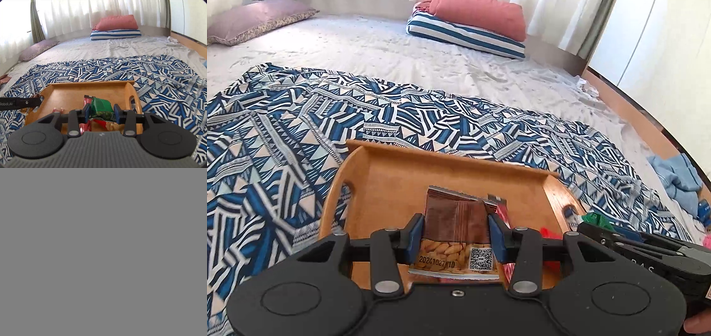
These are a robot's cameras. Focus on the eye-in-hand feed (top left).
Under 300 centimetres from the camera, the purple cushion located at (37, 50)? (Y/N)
Y.
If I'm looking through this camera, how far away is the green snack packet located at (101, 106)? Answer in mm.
129 millimetres.
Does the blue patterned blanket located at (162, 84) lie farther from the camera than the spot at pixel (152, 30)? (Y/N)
N.
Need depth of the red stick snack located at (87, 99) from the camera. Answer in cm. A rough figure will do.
30 centimetres.
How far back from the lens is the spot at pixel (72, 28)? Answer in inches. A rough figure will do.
53 inches.
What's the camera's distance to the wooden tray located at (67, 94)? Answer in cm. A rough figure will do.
35 centimetres.
